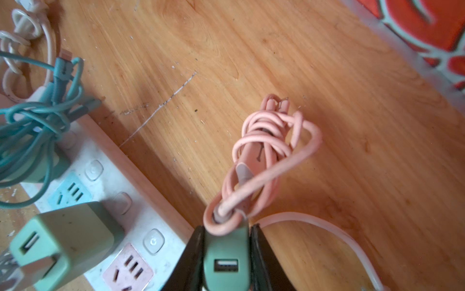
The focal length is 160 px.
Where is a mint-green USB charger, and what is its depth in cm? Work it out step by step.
Position in the image: (76, 233)
Edge pixels: (46, 212), (87, 270)
Span in pixels = sqrt((87 - 46)^2 + (270 - 212)^2) = 71 px
Actual span ≈ 4.6 cm
Depth = focal length * actual span / span in pixels = 160 * 4.6 / 71 = 10.4 cm
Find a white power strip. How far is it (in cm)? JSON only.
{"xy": [102, 172], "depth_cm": 15.1}
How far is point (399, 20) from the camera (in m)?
0.186
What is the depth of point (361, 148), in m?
0.161
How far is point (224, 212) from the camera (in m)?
0.078
